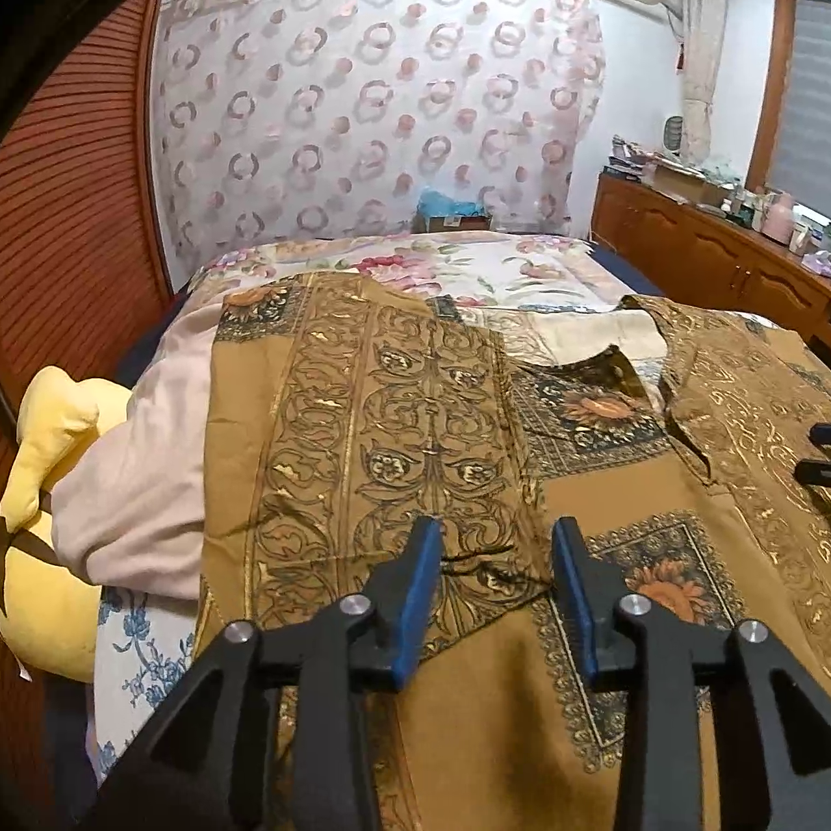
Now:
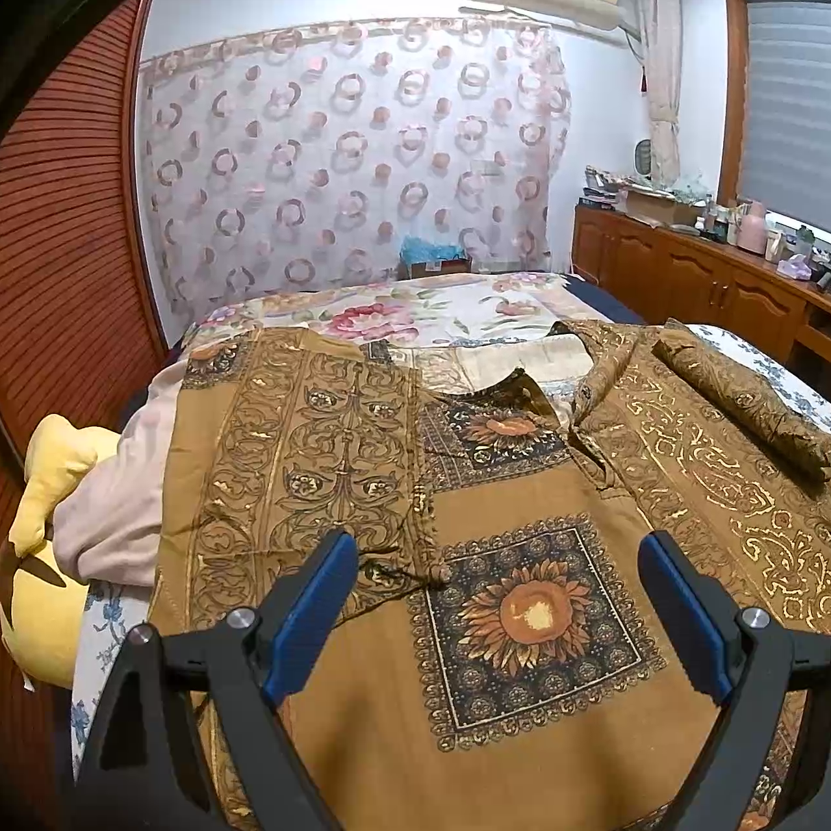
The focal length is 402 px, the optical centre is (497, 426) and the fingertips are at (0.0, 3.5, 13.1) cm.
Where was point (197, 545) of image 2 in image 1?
[257, 550]
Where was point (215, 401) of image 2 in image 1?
[267, 358]
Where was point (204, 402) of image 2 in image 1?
[250, 359]
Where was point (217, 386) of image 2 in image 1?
[265, 339]
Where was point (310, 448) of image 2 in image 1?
[390, 421]
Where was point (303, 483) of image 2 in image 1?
[387, 465]
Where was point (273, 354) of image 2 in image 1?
[333, 303]
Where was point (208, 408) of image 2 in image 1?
[258, 366]
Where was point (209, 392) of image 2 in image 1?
[256, 346]
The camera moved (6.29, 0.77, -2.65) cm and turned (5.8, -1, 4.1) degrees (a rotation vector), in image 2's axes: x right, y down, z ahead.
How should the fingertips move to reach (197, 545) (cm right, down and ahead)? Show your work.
Match in image 1: (257, 550)
Lens distortion: too large to triangulate
Depth by eye ≈ 15.1 cm
Right of the camera ≈ -14.8 cm
Down from the camera ≈ 5.9 cm
Offset = (right, down, depth) − fingertips = (-14.8, 5.9, 15.1) − (0.0, 3.5, 13.1) = (-14.8, 2.4, 2.0) cm
Between the fingers? no
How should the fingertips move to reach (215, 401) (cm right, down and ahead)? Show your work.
Match in image 1: (267, 358)
Lens distortion: too large to triangulate
Depth by eye ≈ 21.4 cm
Right of the camera ≈ -18.3 cm
Down from the camera ≈ -1.6 cm
Offset = (right, down, depth) − fingertips = (-18.3, -1.6, 21.4) − (0.0, 3.5, 13.1) = (-18.3, -5.1, 8.3) cm
Between the fingers? no
